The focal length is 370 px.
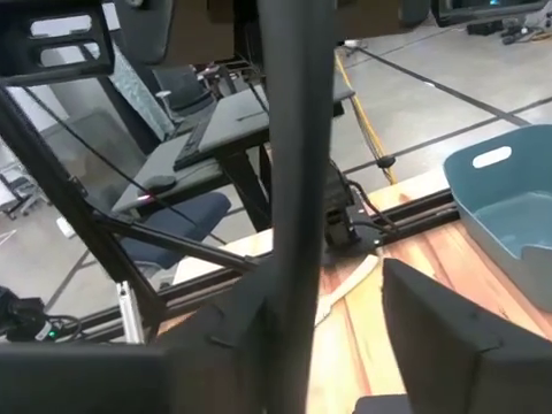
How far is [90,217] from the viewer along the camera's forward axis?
582 millimetres

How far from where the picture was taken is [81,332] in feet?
2.410

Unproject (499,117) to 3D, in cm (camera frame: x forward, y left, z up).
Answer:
(262.5, -165.0, 65.8)

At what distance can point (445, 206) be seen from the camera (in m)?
0.629

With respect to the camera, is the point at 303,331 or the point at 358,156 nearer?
the point at 303,331

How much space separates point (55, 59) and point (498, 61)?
4.418m

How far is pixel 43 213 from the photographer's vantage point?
4.937m

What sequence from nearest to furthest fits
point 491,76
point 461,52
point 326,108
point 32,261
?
point 326,108
point 491,76
point 32,261
point 461,52

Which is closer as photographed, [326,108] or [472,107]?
[326,108]

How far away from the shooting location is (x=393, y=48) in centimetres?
557.4

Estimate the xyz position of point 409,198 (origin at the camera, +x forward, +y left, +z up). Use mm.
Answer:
(709, -262, 17)

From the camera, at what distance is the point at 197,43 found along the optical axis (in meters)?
0.103

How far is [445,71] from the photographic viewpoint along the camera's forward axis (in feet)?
12.923

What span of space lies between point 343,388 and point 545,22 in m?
4.948

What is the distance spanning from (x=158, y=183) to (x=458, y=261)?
2.783 feet

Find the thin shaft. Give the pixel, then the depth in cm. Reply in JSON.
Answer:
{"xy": [296, 231], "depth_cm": 7.1}

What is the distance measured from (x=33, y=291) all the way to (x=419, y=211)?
3.285 m

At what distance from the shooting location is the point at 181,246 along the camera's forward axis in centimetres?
61.1
